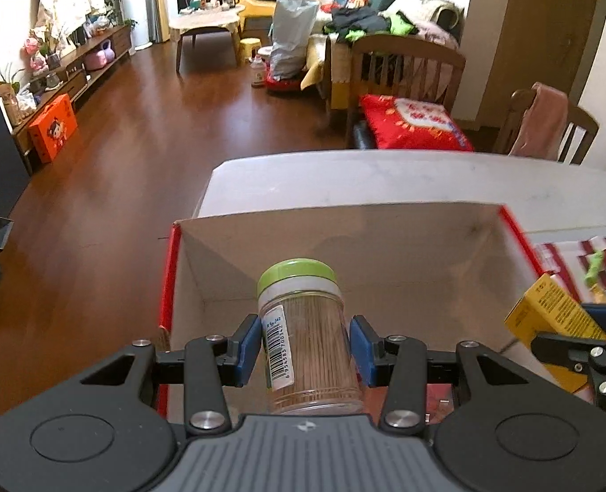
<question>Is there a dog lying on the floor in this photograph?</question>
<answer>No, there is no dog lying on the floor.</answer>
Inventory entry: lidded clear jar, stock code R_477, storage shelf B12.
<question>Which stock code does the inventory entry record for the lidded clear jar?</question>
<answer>Stock code R_477</answer>
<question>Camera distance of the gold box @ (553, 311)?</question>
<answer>5.8 in</answer>
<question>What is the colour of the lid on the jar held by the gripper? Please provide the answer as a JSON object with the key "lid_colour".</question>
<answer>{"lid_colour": "green"}</answer>
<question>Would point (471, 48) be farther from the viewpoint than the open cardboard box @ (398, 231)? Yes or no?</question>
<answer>yes</answer>
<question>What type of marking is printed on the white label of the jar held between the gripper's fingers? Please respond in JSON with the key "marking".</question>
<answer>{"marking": "barcode"}</answer>
